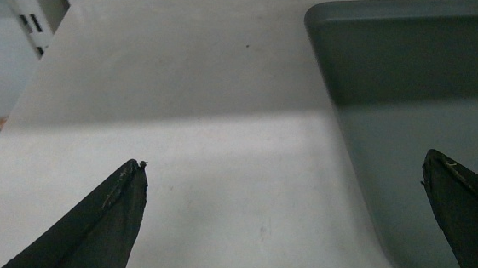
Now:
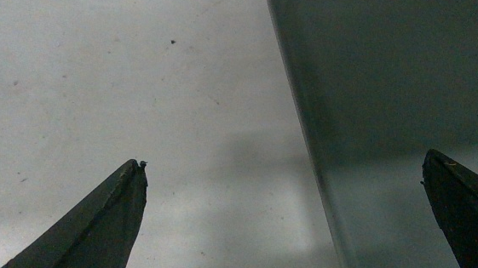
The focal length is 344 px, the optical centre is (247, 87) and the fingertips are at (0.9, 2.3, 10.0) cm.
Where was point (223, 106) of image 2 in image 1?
[279, 77]
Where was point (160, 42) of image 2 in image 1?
[240, 46]
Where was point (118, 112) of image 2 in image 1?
[218, 77]
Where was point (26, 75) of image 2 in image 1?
[166, 57]
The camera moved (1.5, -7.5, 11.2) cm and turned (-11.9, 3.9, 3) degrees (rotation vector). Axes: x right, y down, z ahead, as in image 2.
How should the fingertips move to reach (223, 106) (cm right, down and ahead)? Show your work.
In image 1: (279, 77)
Lens distortion: small
Corrected for the turn = (279, 77) rotated by (11.9, -3.9, -3) degrees = (254, 3)
Disparity in y = 3 - 106 = -103 px
Pixels from centre = 3 - 87 = -84 px
Depth = (focal length * move down - pixels from centre * move ahead) / disparity = (344 * (-7.5) - (-84) * 11.2) / (-103) = (-2580 - (-940.8)) / (-103) = -1639.2 / (-103) = 15.9 cm
Right of the camera = (x - centre x) * depth / focal length = (223 - 247) * 15.9 / 344 = -1.1 cm
Down from the camera = (y - centre y) * depth / focal length = (106 - 87) * 15.9 / 344 = 0.9 cm
From the fingertips = (right, down, depth) - fingertips = (-1.1, 0.9, 15.9) - (0.9, 2.3, 10.0) = (-2.0, -1.4, 5.9) cm
Is that point where the fingertips would close? no
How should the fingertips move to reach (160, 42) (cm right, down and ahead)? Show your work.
In image 1: (240, 46)
Lens distortion: small
Corrected for the turn = (240, 46) rotated by (11.9, -3.9, -3) degrees = (211, -29)
Disparity in y = -29 - 42 = -71 px
Pixels from centre = -29 - 87 = -116 px
Depth = (focal length * move down - pixels from centre * move ahead) / disparity = (344 * (-7.5) - (-116) * 11.2) / (-71) = (-2580 - (-1299.2)) / (-71) = -1280.8 / (-71) = 18.0 cm
Right of the camera = (x - centre x) * depth / focal length = (160 - 247) * 18.0 / 344 = -4.6 cm
Down from the camera = (y - centre y) * depth / focal length = (42 - 87) * 18.0 / 344 = -2.4 cm
From the fingertips = (right, down, depth) - fingertips = (-4.6, -2.4, 18.0) - (0.9, 2.3, 10.0) = (-5.5, -4.7, 8.0) cm
Is that point where the fingertips would close? no
